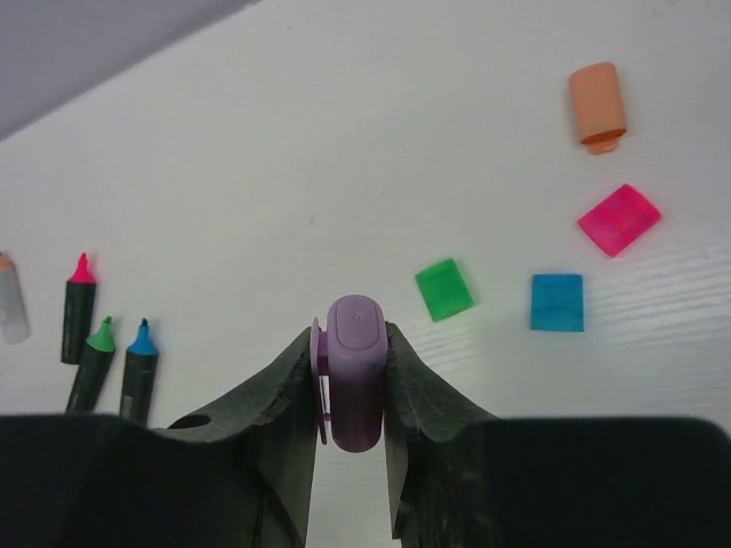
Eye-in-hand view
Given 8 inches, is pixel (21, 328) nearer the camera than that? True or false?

False

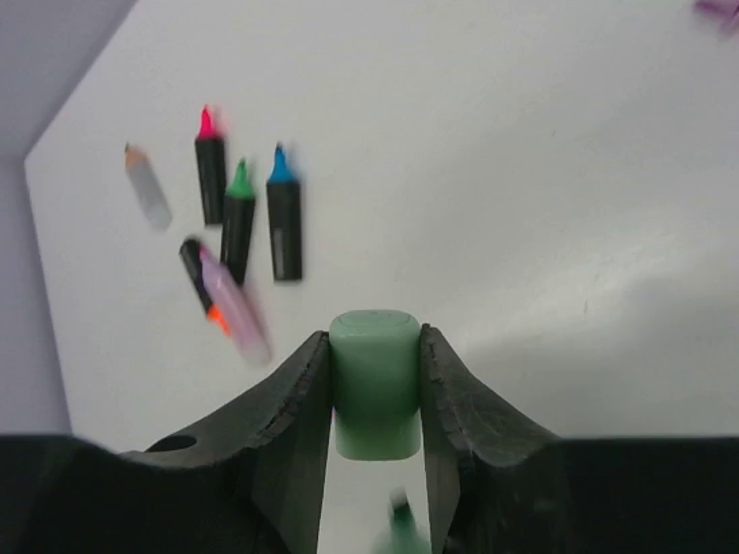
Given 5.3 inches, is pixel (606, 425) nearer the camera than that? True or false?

False

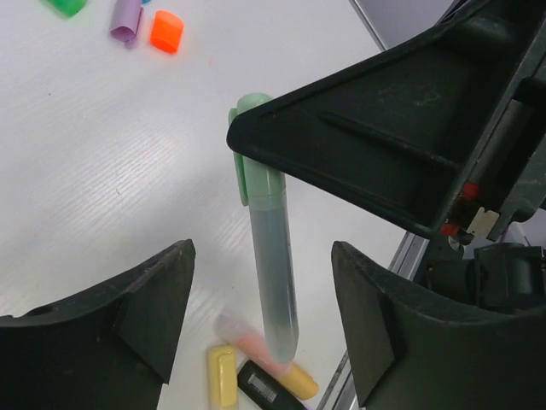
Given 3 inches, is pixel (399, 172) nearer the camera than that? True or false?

False

